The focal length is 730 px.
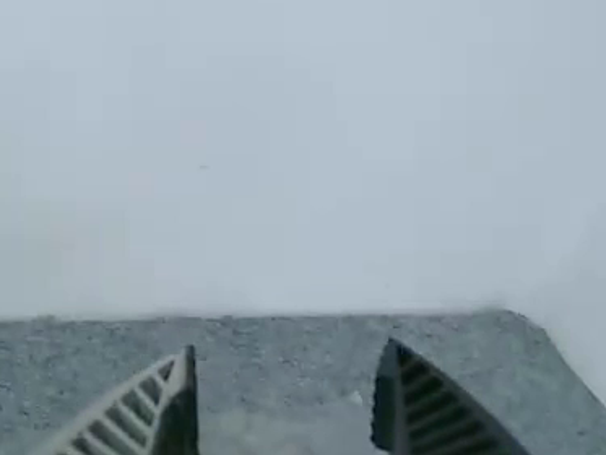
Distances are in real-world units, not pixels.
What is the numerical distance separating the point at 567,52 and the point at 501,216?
15.1cm

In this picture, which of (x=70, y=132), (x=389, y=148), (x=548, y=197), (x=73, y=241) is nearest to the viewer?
(x=70, y=132)

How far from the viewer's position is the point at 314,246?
0.56 m

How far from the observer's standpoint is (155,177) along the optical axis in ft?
1.49

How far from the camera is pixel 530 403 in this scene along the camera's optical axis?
642 millimetres

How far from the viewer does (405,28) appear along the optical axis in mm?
470

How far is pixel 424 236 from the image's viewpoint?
2.003ft

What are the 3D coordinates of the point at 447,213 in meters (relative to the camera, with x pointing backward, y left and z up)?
(-0.606, -0.117, 0.011)

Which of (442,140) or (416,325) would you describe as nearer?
(442,140)

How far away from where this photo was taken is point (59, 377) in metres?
0.46

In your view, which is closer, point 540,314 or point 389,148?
point 389,148

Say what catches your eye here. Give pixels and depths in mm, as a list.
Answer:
- white wall (259,73): 441 mm

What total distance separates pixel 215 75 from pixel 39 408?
225 millimetres

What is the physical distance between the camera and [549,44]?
532mm

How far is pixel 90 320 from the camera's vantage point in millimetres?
509

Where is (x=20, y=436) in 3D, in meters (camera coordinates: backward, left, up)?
(-0.410, 0.162, -0.120)

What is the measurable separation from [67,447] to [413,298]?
1.906 ft

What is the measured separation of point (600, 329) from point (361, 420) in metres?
0.26
